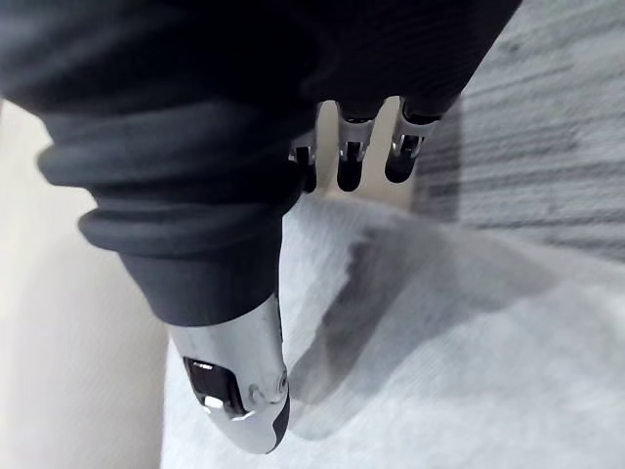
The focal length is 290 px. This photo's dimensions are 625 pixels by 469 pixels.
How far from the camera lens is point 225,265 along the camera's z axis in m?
0.06

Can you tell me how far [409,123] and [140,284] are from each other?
117mm

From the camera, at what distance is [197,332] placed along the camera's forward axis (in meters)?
0.06

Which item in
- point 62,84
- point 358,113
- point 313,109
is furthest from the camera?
point 358,113

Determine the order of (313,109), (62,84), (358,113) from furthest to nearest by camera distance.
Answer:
(358,113)
(313,109)
(62,84)

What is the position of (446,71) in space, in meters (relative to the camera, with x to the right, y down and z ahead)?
(0.032, -0.040, 0.067)

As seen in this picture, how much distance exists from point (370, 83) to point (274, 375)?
0.08 metres

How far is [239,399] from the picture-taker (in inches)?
2.91

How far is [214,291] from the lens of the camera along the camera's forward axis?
0.200 feet

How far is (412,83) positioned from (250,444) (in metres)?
0.11

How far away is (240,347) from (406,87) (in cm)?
7.2

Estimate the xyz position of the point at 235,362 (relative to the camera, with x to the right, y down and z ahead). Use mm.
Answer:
(-16, 27, 68)

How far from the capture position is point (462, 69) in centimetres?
6.8

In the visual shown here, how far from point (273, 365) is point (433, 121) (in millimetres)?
117

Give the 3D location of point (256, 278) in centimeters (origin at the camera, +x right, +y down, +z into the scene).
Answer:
(-1.1, 0.7, 6.6)

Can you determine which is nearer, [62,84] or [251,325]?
[62,84]

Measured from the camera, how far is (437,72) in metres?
0.07

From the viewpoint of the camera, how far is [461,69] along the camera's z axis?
0.224 ft

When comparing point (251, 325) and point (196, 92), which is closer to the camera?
point (196, 92)

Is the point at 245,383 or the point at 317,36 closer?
the point at 317,36

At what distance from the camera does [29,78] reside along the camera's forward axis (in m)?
0.04

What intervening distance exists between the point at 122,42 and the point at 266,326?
2.32 inches

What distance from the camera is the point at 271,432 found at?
3.48 inches
